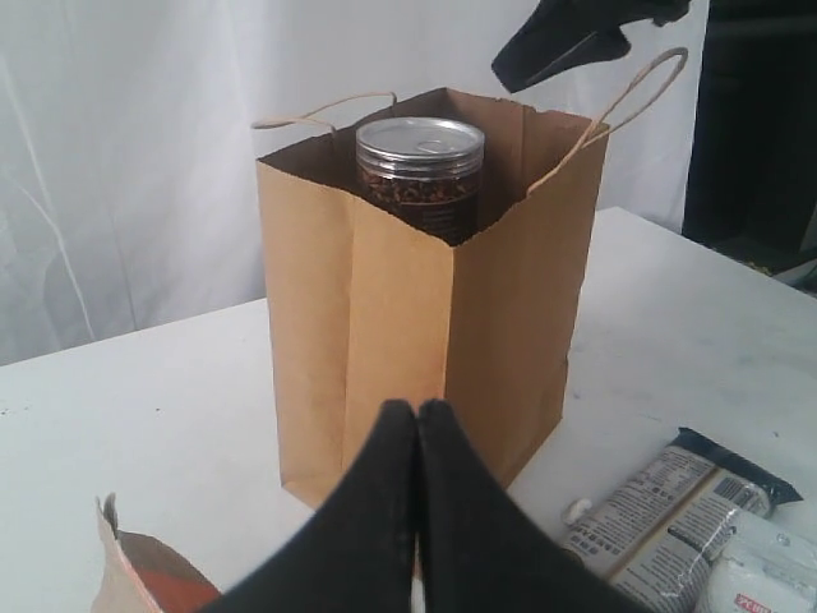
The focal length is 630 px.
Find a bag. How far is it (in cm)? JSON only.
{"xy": [384, 312], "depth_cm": 33.0}
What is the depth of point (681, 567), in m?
0.404
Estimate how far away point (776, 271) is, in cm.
230.0
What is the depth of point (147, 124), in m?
0.683
